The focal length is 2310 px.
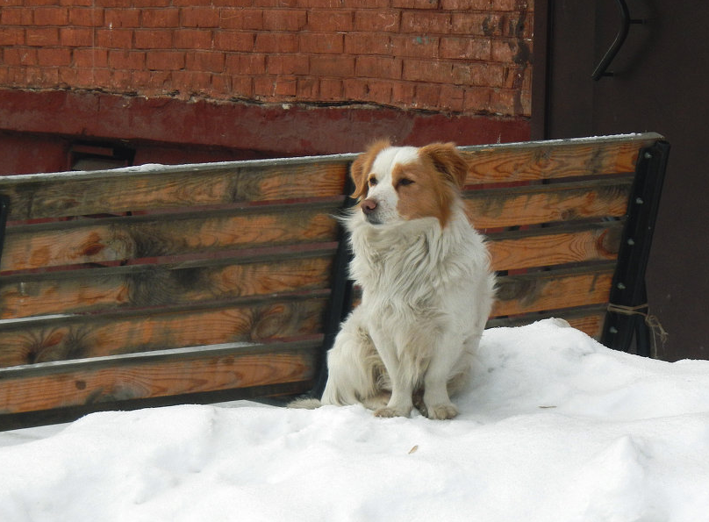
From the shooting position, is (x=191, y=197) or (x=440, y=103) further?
(x=440, y=103)

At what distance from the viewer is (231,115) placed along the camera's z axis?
13.8m

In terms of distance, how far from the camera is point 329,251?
8289 millimetres

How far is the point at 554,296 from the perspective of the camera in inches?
356

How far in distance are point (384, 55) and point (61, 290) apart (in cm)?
561

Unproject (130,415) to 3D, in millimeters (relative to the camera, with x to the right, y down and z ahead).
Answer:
(-632, 436, 6507)

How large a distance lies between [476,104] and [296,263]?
3857 millimetres

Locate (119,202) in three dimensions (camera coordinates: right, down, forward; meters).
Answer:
(-0.74, -0.18, 7.23)

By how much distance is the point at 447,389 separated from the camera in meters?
7.61

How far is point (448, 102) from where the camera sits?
12035 mm

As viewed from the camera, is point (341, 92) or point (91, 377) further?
point (341, 92)

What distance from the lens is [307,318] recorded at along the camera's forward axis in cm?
837

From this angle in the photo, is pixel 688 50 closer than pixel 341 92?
Yes

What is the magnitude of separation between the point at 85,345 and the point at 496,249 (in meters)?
1.88

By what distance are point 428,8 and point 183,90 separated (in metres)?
2.58

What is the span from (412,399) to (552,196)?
5.19ft

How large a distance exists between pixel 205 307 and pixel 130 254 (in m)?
0.50

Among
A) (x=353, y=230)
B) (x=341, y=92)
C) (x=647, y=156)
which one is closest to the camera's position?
(x=353, y=230)

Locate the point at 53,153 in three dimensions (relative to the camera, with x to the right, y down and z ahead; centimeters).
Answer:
(-205, -73, 1566)

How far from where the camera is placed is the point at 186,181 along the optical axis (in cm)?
743

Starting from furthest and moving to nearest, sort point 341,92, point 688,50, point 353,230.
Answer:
point 341,92
point 688,50
point 353,230

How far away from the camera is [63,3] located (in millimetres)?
15276

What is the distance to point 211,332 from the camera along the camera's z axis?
7906mm
